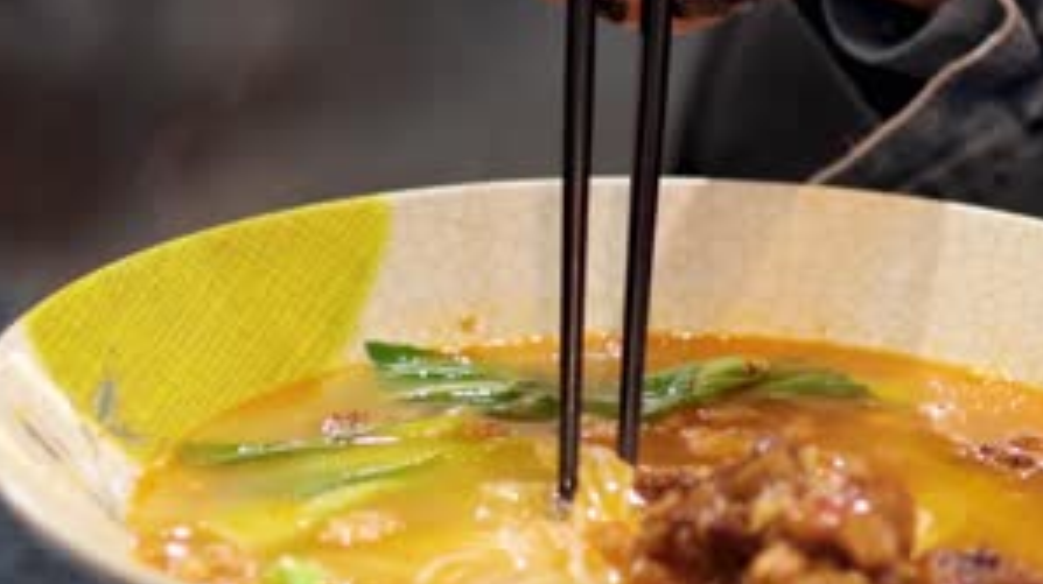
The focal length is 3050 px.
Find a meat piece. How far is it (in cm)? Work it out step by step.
Position in the image: (775, 515)
Endpoints: (638, 533), (911, 505)
Size in pixels = √((911 - 638)² + (533 - 505)²) = 274 px
Actual size ≈ 4.1 cm
Depth = focal length · actual size / size in pixels = 3050 · 4.1 / 274 = 45.6 cm
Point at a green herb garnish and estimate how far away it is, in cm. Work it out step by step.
Position in the image: (544, 400)
Endpoints: (376, 372), (869, 389)
Size in pixels = √((869 - 376)² + (389 - 372)²) = 493 px
Actual size ≈ 8.8 cm
Depth = focal length · actual size / size in pixels = 3050 · 8.8 / 493 = 54.4 cm
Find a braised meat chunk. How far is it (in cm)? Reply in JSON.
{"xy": [817, 547], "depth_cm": 44.1}
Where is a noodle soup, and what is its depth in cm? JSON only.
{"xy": [670, 526], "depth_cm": 46.3}
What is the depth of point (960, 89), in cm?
66.4
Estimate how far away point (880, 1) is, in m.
0.684
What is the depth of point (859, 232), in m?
0.571
